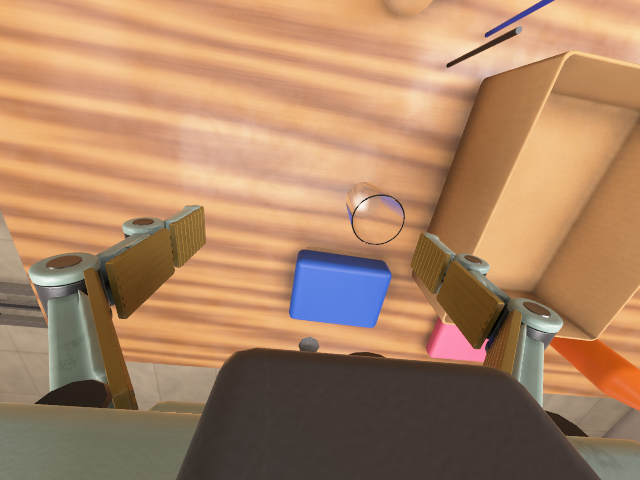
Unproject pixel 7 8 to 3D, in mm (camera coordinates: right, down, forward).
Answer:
(-397, -294, 310)

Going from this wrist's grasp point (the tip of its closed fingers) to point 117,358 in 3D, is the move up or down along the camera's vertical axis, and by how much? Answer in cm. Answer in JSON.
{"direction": "down", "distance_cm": 3.5}

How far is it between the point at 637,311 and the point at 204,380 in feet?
6.605

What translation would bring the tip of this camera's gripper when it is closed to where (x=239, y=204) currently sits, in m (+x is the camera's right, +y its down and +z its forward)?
(-0.133, -0.059, 0.213)

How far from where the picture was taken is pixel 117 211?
1.375ft

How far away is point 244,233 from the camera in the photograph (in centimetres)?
44.0

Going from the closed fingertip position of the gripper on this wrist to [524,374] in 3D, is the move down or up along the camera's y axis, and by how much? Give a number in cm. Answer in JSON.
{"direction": "down", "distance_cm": 5.4}

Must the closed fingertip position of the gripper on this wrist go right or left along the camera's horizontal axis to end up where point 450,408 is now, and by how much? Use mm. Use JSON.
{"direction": "right", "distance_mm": 17}

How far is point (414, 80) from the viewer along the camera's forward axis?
0.350 metres

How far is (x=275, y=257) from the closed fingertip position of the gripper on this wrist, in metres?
0.270

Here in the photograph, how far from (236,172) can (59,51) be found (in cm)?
26.8

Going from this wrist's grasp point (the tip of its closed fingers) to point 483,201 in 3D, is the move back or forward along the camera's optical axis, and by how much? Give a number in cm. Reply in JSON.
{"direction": "forward", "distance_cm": 10.6}

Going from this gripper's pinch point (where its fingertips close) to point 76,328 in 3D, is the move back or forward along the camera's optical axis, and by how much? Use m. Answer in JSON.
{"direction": "back", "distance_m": 0.120}

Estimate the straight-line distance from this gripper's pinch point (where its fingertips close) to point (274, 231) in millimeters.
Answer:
247

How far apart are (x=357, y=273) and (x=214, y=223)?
26.5cm

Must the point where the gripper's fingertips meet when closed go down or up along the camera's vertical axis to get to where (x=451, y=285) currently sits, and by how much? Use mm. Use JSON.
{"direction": "down", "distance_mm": 32}

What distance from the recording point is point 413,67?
1.127 feet

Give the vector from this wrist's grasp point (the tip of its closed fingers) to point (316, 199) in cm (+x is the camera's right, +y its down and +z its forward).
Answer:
(-0.1, -6.7, 21.2)

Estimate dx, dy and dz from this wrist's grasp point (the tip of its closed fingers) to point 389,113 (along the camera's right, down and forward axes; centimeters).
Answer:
(11.0, -18.8, 16.1)

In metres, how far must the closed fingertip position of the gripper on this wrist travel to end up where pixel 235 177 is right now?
0.256
